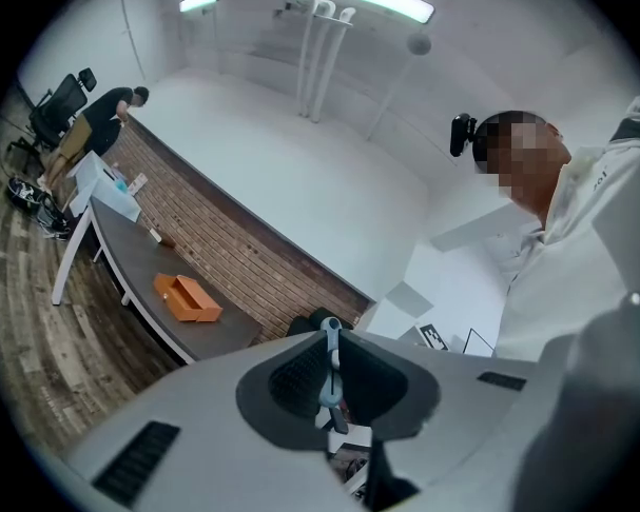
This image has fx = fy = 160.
Question: is the spot at pixel (411, 148) nearer to camera compared to the spot at pixel (443, 263)
[A] Yes [B] No
Answer: B

Question: distance camera the spot at pixel (414, 128)
[A] 4.6 m [B] 2.4 m [C] 0.7 m [D] 1.3 m
Answer: D

Question: how far apart the spot at pixel (411, 148) and the spot at pixel (254, 162)
[A] 3.6 m [B] 1.8 m [C] 2.5 m [D] 1.2 m
Answer: B

